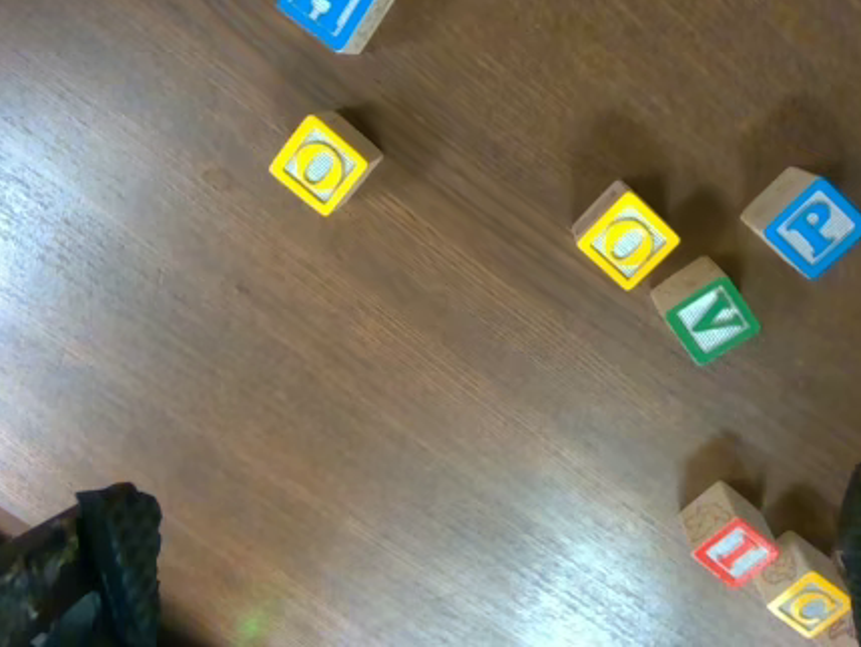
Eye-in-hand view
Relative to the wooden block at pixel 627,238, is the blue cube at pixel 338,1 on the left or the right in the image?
Left.

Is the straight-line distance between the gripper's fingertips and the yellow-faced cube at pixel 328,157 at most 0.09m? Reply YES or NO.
NO.

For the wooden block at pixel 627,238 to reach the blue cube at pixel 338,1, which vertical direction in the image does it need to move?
Up.

